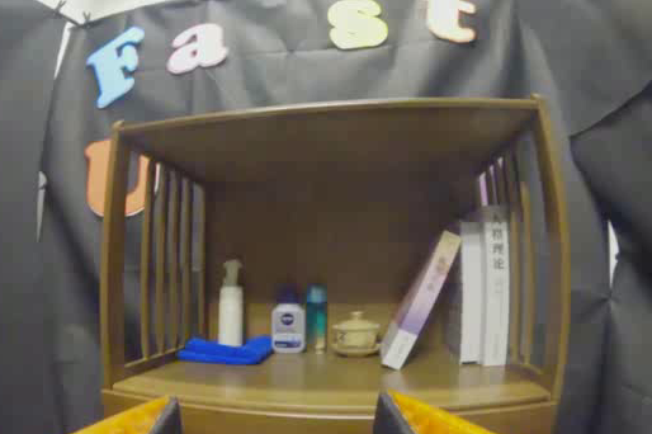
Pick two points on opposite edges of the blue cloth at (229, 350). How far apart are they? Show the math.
True size ≈ 15.8 cm
Endpoints: (179, 352), (270, 350)
Size in the image = √((270 − 179)² + (352 − 350)²) = 91 px
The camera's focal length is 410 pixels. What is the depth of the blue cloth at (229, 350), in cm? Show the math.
Distance = focal length × true size / size in the image = 410 × 15.8 / 91 = 71.2 cm
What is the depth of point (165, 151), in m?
0.624
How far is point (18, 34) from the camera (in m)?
1.143
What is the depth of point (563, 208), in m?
0.384
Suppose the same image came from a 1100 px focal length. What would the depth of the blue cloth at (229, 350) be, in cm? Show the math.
Distance = focal length × true size / size in the image = 1100 × 15.8 / 91 = 191.0 cm
